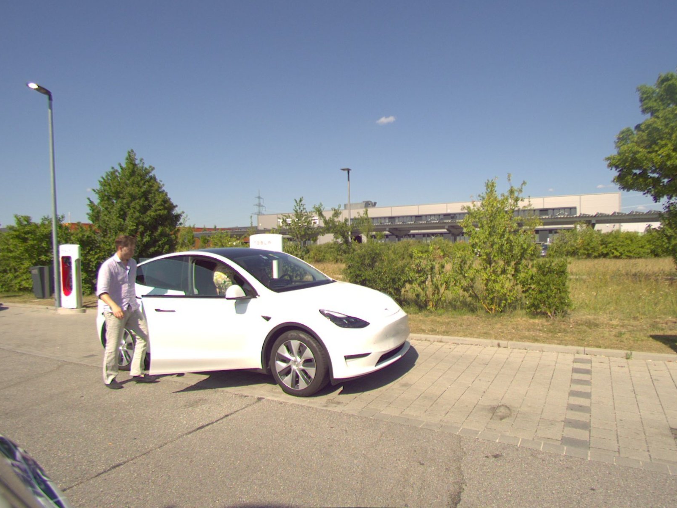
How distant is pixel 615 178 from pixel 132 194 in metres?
18.1

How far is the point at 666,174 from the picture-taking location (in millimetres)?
9589

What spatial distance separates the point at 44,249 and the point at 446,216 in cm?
6131

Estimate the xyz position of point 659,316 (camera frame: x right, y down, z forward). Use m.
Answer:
(5.74, 1.09, 7.29)

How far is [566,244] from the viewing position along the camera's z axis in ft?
88.3

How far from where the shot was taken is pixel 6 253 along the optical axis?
59.6 feet

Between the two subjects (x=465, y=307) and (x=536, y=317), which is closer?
(x=536, y=317)

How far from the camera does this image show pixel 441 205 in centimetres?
7090

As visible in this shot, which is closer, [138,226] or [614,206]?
[138,226]

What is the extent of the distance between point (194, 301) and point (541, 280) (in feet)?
19.9

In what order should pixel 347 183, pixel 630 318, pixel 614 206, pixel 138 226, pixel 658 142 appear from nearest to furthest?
pixel 630 318
pixel 658 142
pixel 138 226
pixel 347 183
pixel 614 206

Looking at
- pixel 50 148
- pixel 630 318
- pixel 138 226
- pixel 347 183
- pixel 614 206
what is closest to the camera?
pixel 630 318

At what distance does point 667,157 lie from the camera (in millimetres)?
9081

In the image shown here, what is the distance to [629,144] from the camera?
418 inches

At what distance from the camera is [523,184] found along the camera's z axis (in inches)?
297

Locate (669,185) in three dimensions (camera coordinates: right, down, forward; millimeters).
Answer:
(7701, -1540, 9457)

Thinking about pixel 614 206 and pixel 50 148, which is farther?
pixel 614 206

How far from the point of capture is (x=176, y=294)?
5507mm

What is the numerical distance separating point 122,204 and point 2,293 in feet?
21.3

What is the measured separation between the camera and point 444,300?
8.85 m

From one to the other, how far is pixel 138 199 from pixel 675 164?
62.4ft

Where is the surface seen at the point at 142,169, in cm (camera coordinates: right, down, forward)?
(-889, -372, 1965)

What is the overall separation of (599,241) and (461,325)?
21.1m
